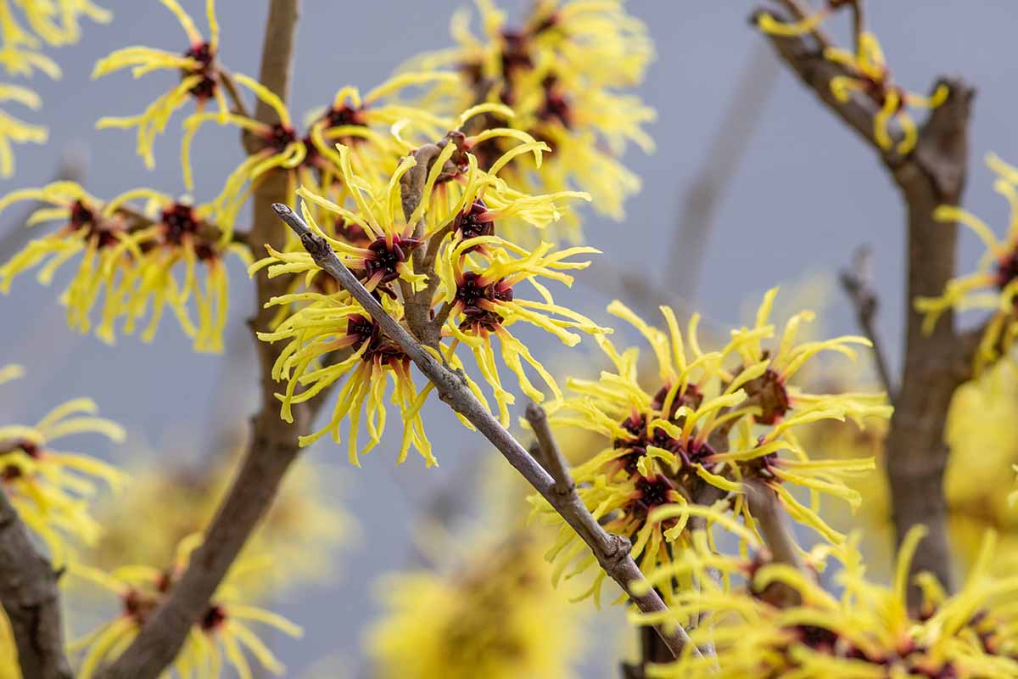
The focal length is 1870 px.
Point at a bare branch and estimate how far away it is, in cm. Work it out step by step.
Position in the image: (926, 277)
Edges: (788, 0), (947, 586)
Span in the image = sqrt((947 - 788)^2 + (586 - 0)^2) = 607 px
True span ≈ 13.7 cm
Distance from the camera = focal length * true span / span in the image = 1870 * 13.7 / 607 = 42.2 cm
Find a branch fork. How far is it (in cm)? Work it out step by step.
Position in the image: (499, 435)
Edges: (276, 204), (697, 653)
Span in the image = sqrt((697 - 276)^2 + (653 - 204)^2) = 616 px
True span ≈ 8.5 cm
Distance from the camera = focal length * true span / span in the image = 1870 * 8.5 / 616 = 25.8 cm
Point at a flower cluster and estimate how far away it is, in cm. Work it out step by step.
Position in the image: (701, 433)
Edges: (533, 500), (884, 396)
Span in the image = sqrt((884 - 533)^2 + (500 - 396)^2) = 366 px
True span ≈ 5.7 cm
Distance from the camera = focal length * true span / span in the image = 1870 * 5.7 / 366 = 29.1 cm
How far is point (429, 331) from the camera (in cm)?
27.0
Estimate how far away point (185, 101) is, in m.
0.338
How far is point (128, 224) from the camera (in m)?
0.345
